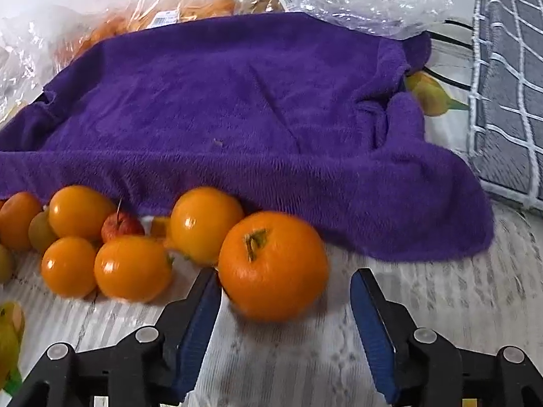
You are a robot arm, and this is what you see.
The small red apple: which way does the towel seen at [228, 124] have to move to get there, right or left?

left

depth check: moving the towel seen at [228, 124] to the stemmed orange seen at [274, 264], does it go closer to the camera or farther from it?

closer

Given that the small red apple won't move, must the stemmed orange seen at [274, 264] go left or right to reach it?

left

In the frame, is the tangerines to the right or to the left of the stemmed orange seen at [274, 264]?

left

